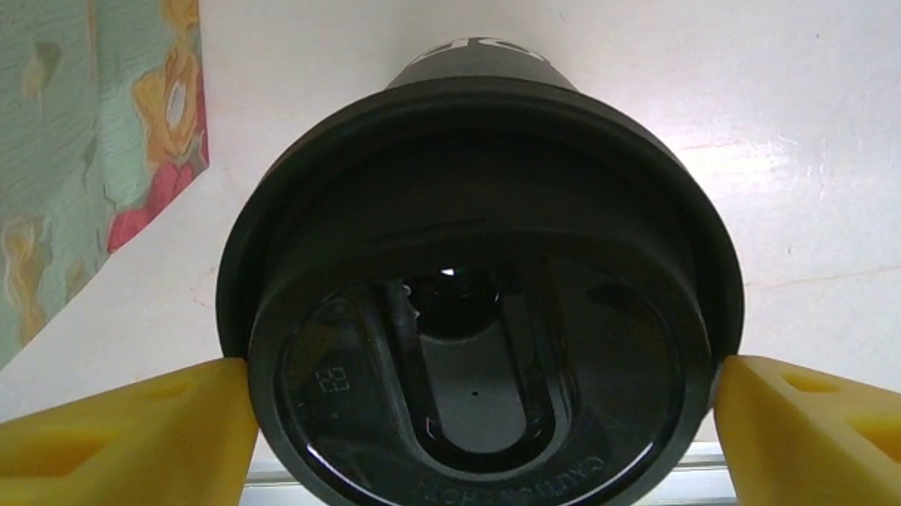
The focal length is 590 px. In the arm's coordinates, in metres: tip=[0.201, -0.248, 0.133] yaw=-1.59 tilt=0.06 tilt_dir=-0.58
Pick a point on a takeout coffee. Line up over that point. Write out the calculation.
Takeout coffee: at (478, 319)
Where the gripper would land: (485, 387)
Offset right in the image: about 0.000 m
Offset up in the image: about 0.021 m
Image right, in the arm's axes = (cos(yaw), sin(yaw)) = (cos(-1.59), sin(-1.59)) = (-0.019, -1.000)
Image up, in the arm's axes = (-sin(yaw), cos(yaw)) = (1.000, -0.019)
Move = offset right * image right + offset up * image up = 0.000 * (-0.019, -1.000) + 0.021 * (1.000, -0.019) = (0.021, 0.000) m
Target = tip + move = (0.201, -0.248) + (0.021, 0.000) = (0.222, -0.248) m
Distance to move = sqrt(0.021^2 + 0.000^2) = 0.021 m
Lined up before the move (within 0.02 m)? 0.021 >= 0.02, so no
